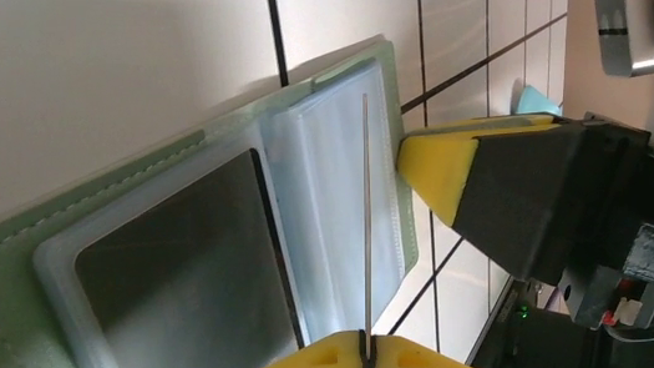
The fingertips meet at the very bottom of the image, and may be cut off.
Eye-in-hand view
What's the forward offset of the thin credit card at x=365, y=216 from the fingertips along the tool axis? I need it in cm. 9.1
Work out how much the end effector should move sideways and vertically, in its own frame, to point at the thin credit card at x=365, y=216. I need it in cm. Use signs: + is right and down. [-0.1, 2.2]
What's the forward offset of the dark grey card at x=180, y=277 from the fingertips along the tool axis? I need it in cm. 2.1
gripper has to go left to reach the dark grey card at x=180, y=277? Yes
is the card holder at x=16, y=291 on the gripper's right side No
